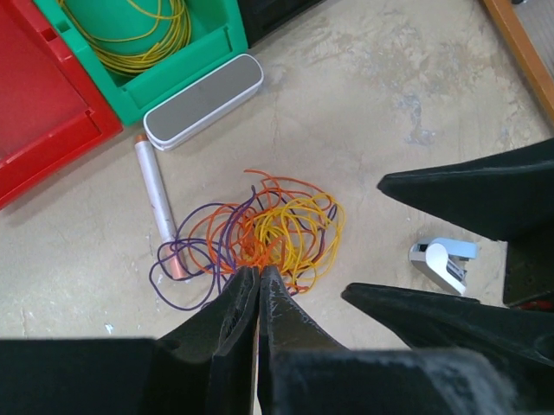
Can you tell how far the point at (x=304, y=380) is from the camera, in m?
0.031 meters
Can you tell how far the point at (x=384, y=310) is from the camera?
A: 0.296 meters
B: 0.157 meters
B
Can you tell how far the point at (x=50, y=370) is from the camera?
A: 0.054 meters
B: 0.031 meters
B
